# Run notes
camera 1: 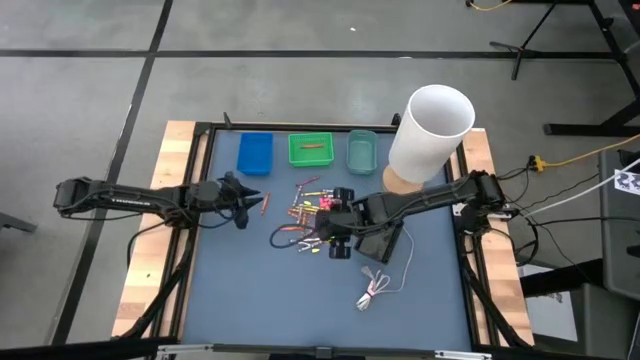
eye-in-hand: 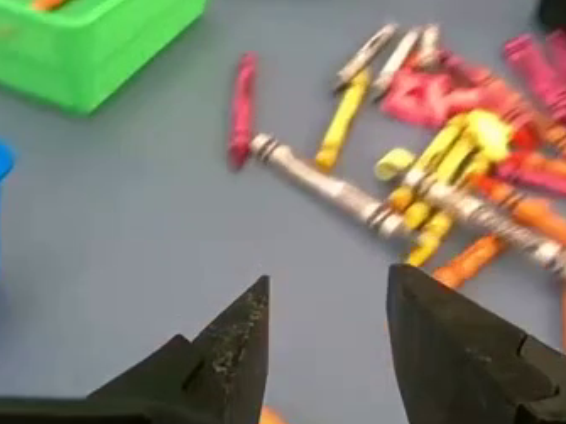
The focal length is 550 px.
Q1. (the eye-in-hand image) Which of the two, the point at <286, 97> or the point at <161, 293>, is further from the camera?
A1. point at <286, 97>

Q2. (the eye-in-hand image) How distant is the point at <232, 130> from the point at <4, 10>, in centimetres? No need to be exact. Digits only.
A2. 11

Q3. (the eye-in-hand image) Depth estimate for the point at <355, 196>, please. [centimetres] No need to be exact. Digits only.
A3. 23

